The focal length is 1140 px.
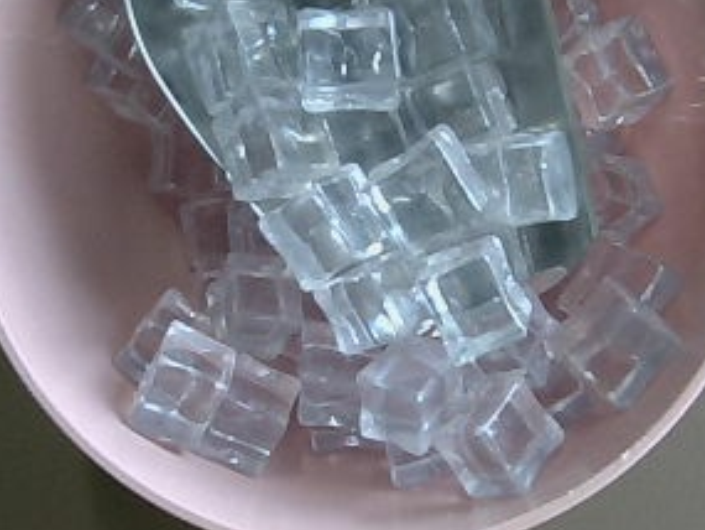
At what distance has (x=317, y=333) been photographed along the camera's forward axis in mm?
308

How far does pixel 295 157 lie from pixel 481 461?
0.294 ft

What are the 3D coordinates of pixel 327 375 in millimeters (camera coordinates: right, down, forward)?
(-7, 30, 307)

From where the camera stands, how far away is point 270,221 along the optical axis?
0.288m

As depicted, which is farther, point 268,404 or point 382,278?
point 268,404

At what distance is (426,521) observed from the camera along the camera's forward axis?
0.934 ft

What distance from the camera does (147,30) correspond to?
0.288 meters

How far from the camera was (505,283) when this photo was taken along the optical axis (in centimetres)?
28.4

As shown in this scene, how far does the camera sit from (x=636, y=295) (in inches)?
11.78

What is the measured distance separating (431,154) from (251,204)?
0.047 metres

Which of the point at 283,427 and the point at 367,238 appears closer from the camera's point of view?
the point at 367,238

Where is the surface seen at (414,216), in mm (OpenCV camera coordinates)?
(15, -12, 285)

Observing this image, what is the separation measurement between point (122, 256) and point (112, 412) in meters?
0.061

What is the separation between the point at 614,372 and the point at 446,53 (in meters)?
0.091

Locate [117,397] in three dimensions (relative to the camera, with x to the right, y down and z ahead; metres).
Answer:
(-0.063, 0.036, 0.305)

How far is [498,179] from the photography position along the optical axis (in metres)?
0.283

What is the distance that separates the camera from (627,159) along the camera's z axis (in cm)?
33.1

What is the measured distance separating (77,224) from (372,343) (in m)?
0.096

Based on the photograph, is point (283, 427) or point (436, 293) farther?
point (283, 427)

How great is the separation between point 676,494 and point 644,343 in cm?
9.2

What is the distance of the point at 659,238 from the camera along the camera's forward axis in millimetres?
321
